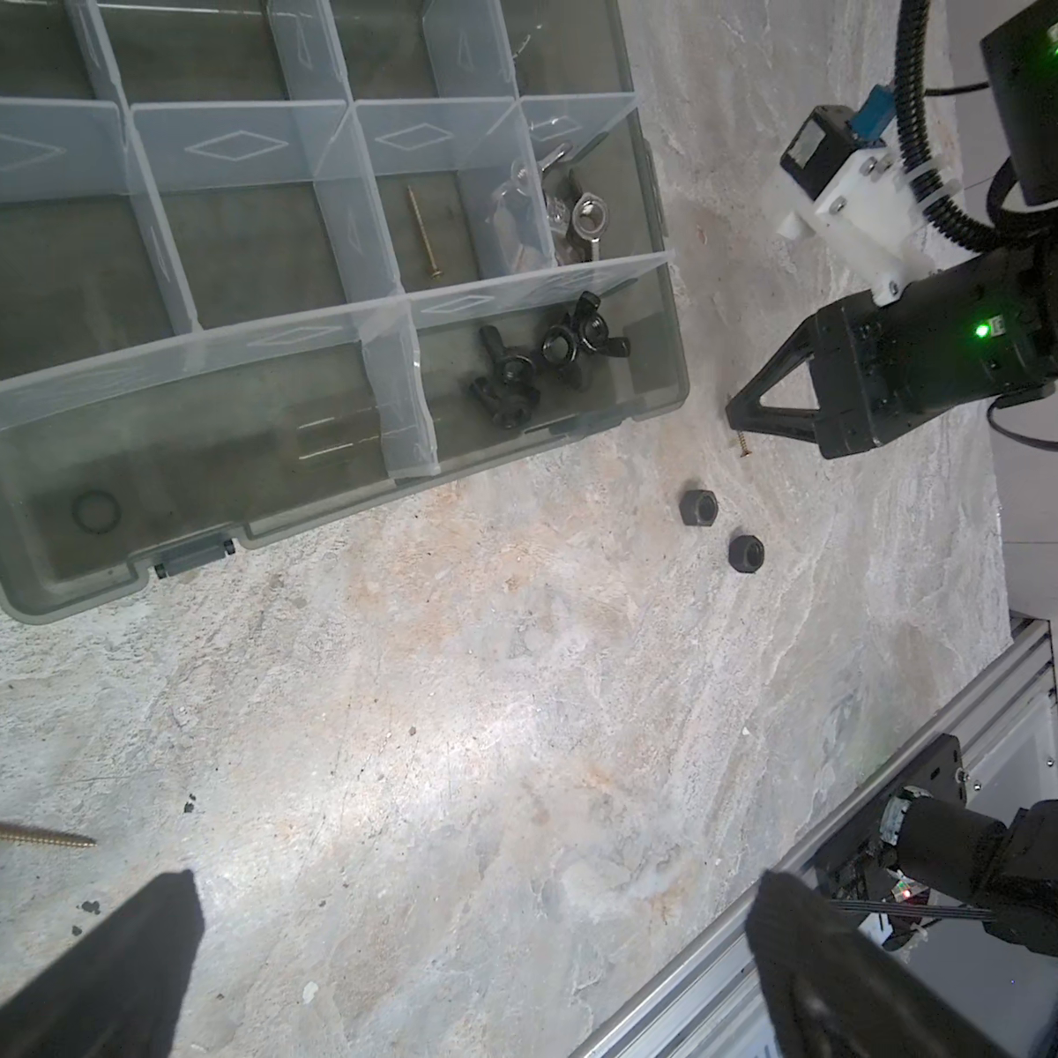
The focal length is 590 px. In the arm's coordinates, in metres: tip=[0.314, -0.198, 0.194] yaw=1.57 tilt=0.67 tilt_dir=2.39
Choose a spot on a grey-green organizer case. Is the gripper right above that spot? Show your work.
Grey-green organizer case: pixel (189, 346)
Spot straight below the gripper: (265, 690)
Error right in the picture ≈ -0.032 m
Error up in the picture ≈ 0.117 m
Picture right, in the arm's axes = (cos(yaw), sin(yaw)) = (cos(1.57), sin(1.57)) = (0.001, 1.000)
Picture up, in the arm's axes = (-sin(yaw), cos(yaw)) = (-1.000, 0.001)
Move = error right * picture right + error up * picture up = -0.032 * (0.001, 1.000) + 0.117 * (-1.000, 0.001) = (-0.117, -0.032) m
New position = tip + move = (0.314, -0.198) + (-0.117, -0.032) = (0.197, -0.230) m
Distance to move = sqrt((-0.117)^2 + (-0.032)^2) = 0.121 m
Lined up (within 0.02 m)? 0.121 >= 0.02, so no
